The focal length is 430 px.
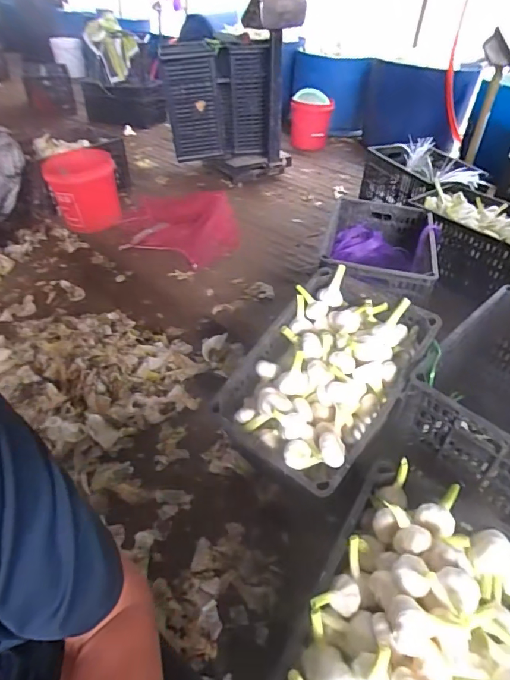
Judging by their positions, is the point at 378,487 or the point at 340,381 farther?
the point at 340,381

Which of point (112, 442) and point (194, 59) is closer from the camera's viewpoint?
point (112, 442)

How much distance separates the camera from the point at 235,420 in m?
0.879

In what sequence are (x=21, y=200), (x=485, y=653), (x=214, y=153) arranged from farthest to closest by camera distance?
1. (x=214, y=153)
2. (x=21, y=200)
3. (x=485, y=653)

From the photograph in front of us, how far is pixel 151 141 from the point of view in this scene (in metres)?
2.187

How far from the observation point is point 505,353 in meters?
1.062

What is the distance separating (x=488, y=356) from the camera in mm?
1072

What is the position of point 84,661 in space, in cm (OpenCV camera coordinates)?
(-12.3, 23.1, 30.8)

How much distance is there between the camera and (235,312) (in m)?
1.272

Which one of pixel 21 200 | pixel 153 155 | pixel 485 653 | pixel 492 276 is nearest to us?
pixel 485 653

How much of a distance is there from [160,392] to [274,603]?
0.569 meters

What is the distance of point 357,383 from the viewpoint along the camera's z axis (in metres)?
0.856

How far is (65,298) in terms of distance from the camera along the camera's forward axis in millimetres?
1416

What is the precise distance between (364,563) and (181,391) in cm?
62.9

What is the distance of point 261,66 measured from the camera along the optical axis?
1.696 m

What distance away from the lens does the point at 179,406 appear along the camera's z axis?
1.108 meters

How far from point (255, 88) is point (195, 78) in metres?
0.246

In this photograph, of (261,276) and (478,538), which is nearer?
(478,538)

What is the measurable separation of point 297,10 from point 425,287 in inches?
43.13

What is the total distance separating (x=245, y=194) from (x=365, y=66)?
993mm

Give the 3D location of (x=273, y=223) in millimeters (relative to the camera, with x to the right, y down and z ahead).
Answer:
(71, -459, 1684)

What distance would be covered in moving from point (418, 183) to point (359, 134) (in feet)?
3.701

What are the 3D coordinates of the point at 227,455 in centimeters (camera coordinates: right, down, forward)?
(-6.3, 26.9, 100.2)
